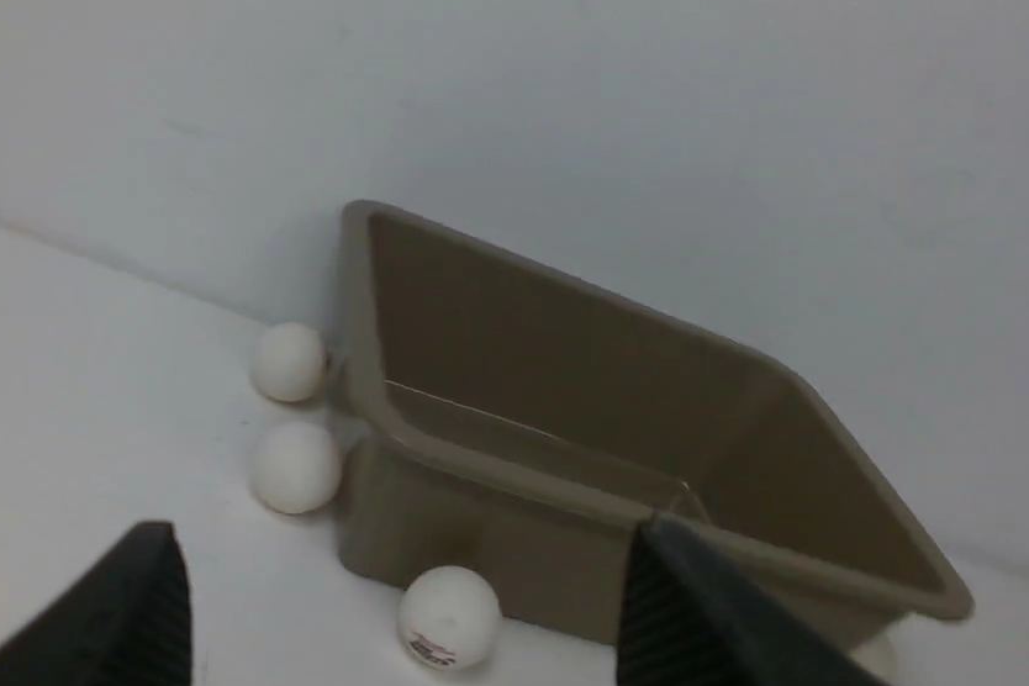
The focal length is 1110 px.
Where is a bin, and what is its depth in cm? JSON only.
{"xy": [566, 415], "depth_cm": 64.7}
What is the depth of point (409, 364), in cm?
61.8
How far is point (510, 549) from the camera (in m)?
0.449
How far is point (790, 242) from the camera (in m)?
0.633
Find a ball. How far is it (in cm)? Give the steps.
Pixel: (452, 603)
Edge pixels: (449, 566), (449, 670)
Size in pixels = 670 - 566 = 104 px
Physical size ~ 3.9 cm
Depth = focal length * physical size / size in pixels = 1110 * 3.9 / 104 = 41.6 cm
